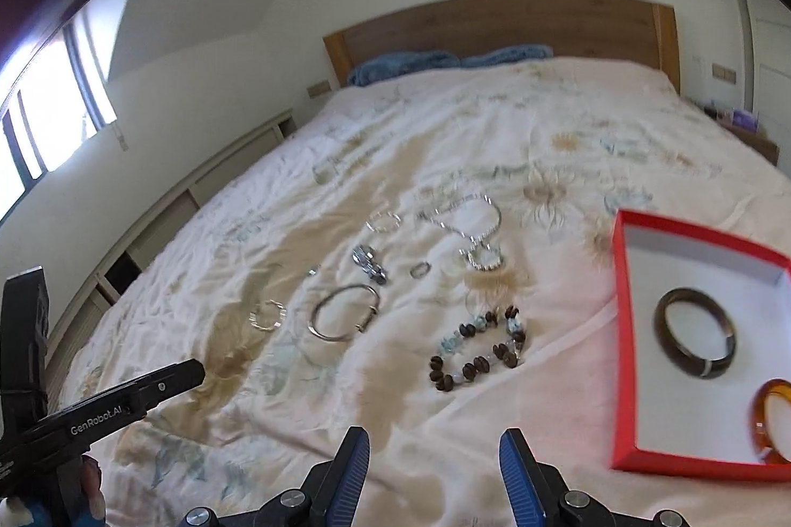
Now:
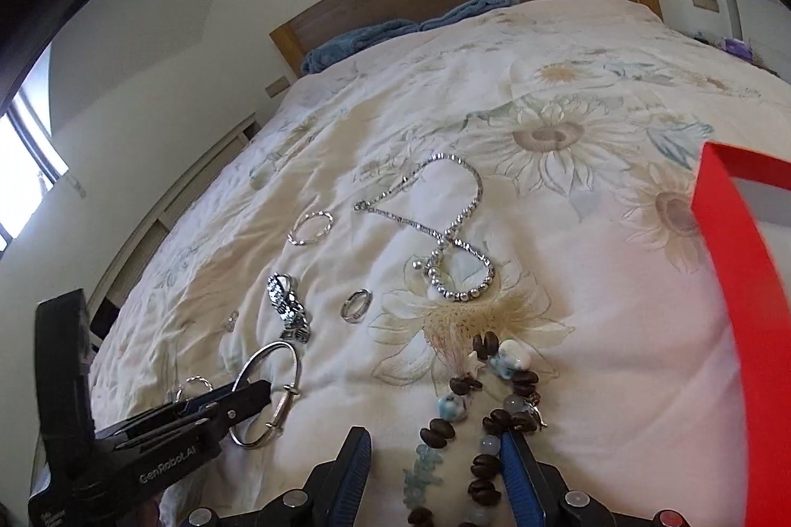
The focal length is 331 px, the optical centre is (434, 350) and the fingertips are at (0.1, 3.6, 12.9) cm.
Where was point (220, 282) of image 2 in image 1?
[306, 243]
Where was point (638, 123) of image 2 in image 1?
[602, 192]
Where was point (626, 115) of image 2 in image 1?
[597, 185]
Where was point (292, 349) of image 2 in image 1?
[371, 289]
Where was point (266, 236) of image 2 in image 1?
[346, 221]
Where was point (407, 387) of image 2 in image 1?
[452, 306]
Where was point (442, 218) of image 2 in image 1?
[476, 231]
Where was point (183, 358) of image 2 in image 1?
[271, 289]
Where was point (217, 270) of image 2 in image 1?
[305, 235]
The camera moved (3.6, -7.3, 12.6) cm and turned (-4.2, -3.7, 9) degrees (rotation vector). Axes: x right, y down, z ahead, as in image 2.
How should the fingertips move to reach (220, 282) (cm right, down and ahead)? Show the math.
Same point in image 1: (306, 243)
Lens distortion: too large to triangulate
Depth ≈ 24.6 cm
Right of the camera ≈ -19.1 cm
Down from the camera ≈ -6.1 cm
Offset = (right, down, depth) - fingertips = (-19.1, -6.1, 24.6) - (0.1, 3.6, 12.9) = (-19.2, -9.7, 11.7) cm
Would closing now pinch that exact spot? no
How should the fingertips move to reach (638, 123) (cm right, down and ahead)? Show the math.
Same point in image 1: (602, 192)
Lens distortion: too large to triangulate
Depth ≈ 15.6 cm
Right of the camera ≈ 14.3 cm
Down from the camera ≈ -15.8 cm
Offset = (right, down, depth) - fingertips = (14.3, -15.8, 15.6) - (0.1, 3.6, 12.9) = (14.2, -19.4, 2.7) cm
Would closing now pinch that exact spot? no
